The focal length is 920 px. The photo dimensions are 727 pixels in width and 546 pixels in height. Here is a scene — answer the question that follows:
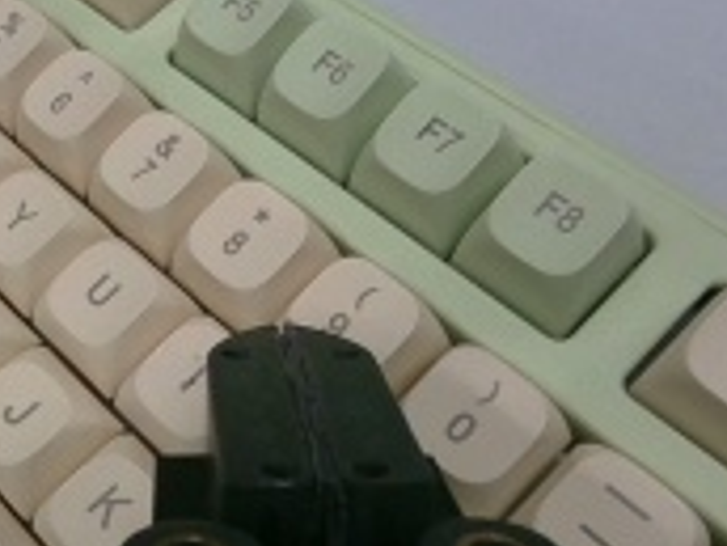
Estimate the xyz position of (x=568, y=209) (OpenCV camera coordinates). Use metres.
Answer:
(0.025, -0.008, 0.121)

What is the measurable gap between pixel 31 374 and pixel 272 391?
0.161ft

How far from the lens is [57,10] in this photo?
0.507 feet

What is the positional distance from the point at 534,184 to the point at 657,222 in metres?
0.019

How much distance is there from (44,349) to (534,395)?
6.5cm

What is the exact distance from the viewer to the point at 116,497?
0.353 ft

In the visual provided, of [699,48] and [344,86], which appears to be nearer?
[344,86]

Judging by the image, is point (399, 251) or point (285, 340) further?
point (399, 251)

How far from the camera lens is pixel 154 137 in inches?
5.18

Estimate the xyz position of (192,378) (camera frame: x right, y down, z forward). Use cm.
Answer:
(-2.2, 1.3, 11.5)

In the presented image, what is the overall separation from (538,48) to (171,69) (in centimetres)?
7.7

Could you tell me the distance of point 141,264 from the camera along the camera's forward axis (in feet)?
0.407

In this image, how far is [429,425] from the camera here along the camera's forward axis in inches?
4.34

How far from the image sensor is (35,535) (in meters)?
0.111

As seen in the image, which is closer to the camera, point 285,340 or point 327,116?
point 285,340

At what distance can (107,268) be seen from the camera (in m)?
0.124

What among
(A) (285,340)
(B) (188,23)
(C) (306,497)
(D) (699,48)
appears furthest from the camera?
(D) (699,48)

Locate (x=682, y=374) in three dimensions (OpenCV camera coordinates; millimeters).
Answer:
(36, 12, 113)

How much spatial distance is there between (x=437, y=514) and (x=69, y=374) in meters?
0.066

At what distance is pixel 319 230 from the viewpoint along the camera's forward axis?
124 mm

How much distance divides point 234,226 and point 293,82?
0.96 inches

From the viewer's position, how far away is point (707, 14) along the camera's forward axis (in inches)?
7.60

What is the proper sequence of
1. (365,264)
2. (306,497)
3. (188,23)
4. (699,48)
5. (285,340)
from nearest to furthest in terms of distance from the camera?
1. (306,497)
2. (285,340)
3. (365,264)
4. (188,23)
5. (699,48)
